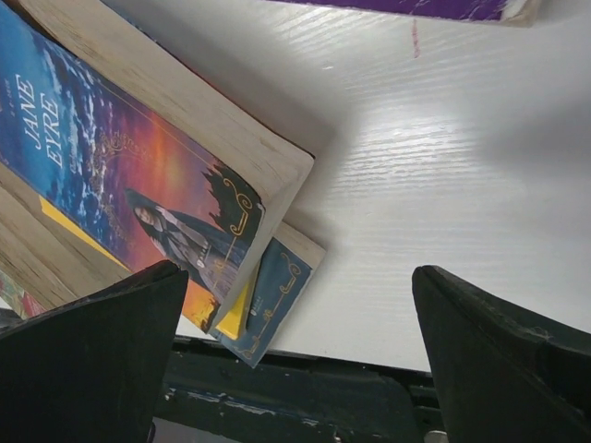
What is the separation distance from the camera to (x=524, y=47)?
161 mm

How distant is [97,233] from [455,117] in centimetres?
23.6

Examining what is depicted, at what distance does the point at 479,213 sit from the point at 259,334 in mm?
187

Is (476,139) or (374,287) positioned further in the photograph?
(374,287)

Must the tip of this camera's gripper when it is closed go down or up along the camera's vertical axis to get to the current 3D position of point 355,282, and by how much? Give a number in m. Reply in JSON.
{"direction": "down", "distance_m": 0.024}

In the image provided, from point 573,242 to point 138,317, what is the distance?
19.5 cm

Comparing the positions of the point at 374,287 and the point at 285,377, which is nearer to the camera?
the point at 374,287

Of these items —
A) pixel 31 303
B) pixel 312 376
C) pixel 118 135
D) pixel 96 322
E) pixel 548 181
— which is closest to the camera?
pixel 96 322

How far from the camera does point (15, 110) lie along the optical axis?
0.798ft

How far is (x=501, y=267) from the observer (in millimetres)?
212

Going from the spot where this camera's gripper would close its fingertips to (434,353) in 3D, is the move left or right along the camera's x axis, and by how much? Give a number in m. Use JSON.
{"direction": "right", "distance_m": 0.043}

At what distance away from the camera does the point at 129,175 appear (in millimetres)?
218

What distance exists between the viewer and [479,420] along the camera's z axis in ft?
0.303

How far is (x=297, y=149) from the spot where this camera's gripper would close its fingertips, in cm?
7.1

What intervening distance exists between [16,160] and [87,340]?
25.3cm

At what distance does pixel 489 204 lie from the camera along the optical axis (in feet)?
0.653

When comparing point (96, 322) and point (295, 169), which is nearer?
point (96, 322)

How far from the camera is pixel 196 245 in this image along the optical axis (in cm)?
22.1

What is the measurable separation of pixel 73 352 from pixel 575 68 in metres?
0.195

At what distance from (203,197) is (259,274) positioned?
9.4 cm

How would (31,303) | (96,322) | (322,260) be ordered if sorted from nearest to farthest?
(96,322), (322,260), (31,303)

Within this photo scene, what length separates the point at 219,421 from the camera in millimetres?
468

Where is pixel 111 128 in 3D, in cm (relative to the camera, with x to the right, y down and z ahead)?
(-9.3, -4.7, 20.2)

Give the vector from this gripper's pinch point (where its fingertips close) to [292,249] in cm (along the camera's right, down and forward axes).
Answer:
(-0.3, 0.0, 9.7)

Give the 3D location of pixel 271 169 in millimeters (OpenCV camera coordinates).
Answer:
(-11, -23, 179)

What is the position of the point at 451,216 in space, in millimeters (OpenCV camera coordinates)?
(84, -3, 212)

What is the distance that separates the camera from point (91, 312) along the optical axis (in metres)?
0.091
